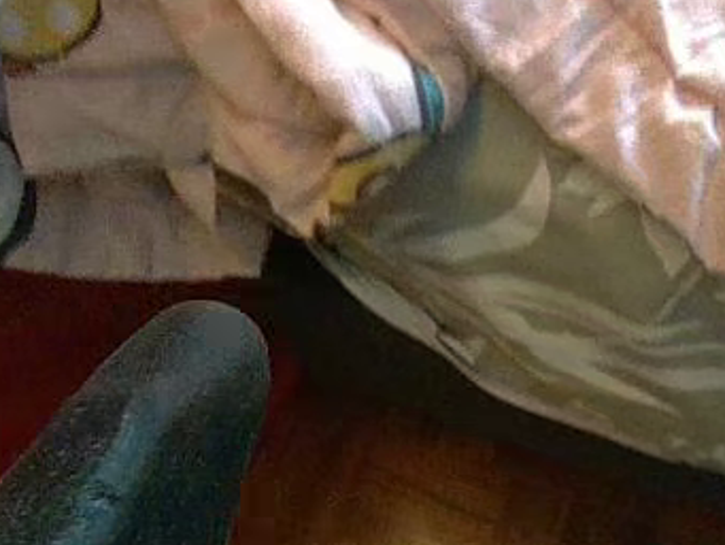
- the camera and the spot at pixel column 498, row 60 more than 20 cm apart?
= yes
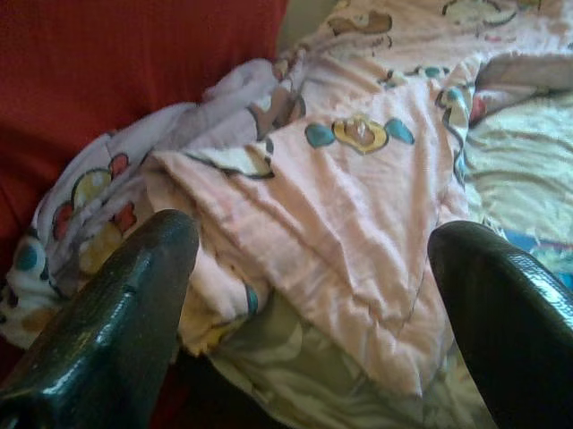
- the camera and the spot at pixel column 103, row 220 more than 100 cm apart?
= no
